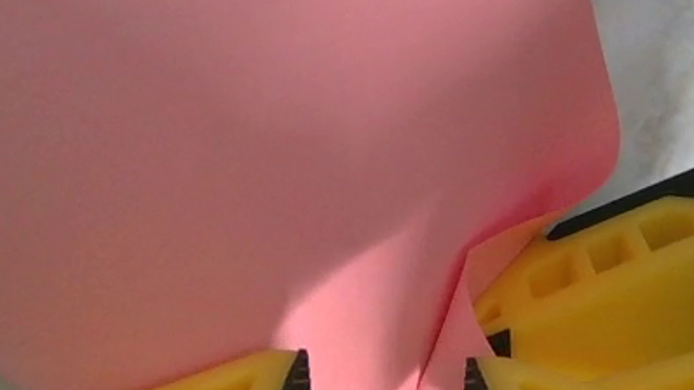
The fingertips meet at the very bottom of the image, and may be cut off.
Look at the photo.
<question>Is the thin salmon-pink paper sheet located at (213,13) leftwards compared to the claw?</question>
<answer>yes</answer>
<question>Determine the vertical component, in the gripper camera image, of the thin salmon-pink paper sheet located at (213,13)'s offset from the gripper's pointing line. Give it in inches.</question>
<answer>up: 2.0</answer>
